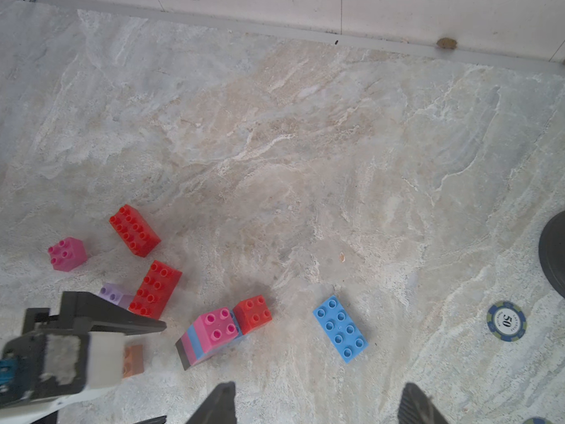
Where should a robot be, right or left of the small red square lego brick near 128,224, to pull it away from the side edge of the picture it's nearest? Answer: right
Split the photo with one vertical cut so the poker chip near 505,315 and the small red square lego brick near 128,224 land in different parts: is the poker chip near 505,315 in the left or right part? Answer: right
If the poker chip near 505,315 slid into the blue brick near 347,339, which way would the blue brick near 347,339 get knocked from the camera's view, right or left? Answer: left
